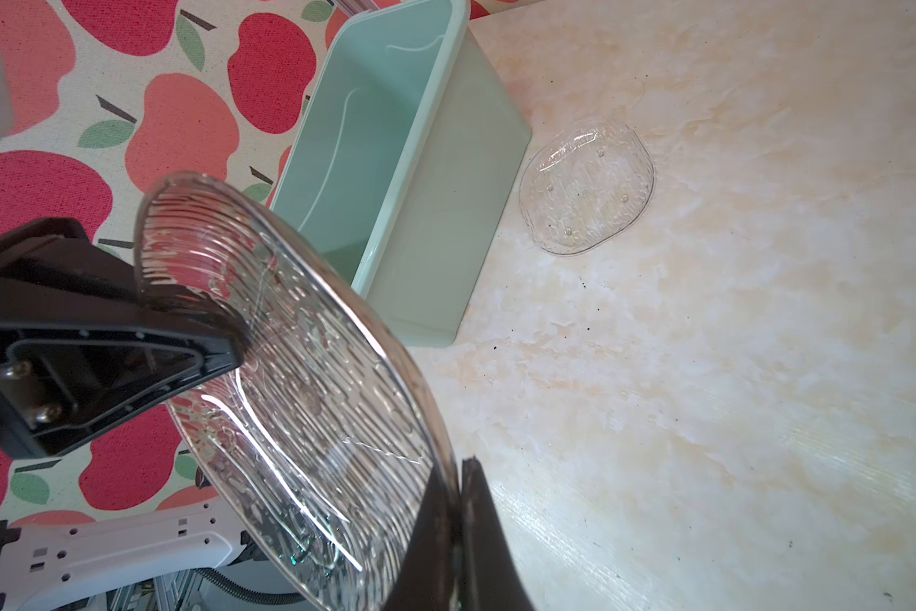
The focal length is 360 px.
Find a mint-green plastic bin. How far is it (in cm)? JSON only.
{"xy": [414, 135], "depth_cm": 32.1}
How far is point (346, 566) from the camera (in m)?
0.141
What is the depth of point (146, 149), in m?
0.540
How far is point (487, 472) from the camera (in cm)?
40.9
